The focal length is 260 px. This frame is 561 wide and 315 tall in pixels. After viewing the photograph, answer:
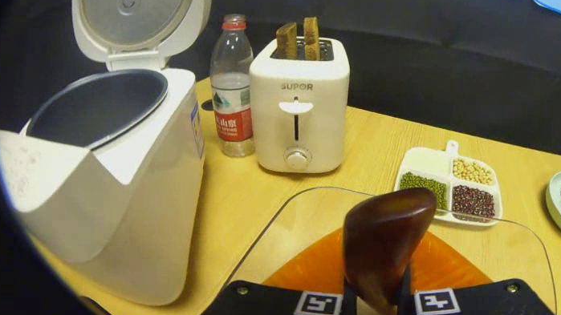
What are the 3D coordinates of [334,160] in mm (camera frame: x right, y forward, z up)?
(70, 338, -5)

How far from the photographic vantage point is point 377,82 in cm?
53.9

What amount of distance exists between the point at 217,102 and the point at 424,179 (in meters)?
0.302

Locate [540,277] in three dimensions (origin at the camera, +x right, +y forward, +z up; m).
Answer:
(0.257, 0.150, -0.182)

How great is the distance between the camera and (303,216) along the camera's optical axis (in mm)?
296

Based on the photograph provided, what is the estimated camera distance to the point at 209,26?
0.639m

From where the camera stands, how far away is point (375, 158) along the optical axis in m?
0.378

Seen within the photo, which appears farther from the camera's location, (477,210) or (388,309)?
(477,210)

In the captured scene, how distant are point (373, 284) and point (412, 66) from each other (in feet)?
1.792

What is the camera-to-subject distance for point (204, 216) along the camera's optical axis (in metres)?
0.300

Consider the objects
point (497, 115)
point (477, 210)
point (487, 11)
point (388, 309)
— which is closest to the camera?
point (388, 309)

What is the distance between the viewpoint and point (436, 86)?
0.479 meters

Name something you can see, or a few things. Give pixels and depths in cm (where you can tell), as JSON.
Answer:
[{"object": "rice cooker", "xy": [108, 183]}, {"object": "toaster", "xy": [298, 103], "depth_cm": 27.2}, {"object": "clear container", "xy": [309, 224]}, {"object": "water bottle", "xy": [233, 83]}, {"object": "wooden spoon", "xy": [386, 243], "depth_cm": 7.4}]

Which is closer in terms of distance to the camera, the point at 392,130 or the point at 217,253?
the point at 217,253

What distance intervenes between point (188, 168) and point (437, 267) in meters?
0.241

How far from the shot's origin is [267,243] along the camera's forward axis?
269mm

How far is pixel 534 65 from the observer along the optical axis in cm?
32.4

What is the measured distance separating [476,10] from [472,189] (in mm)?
429
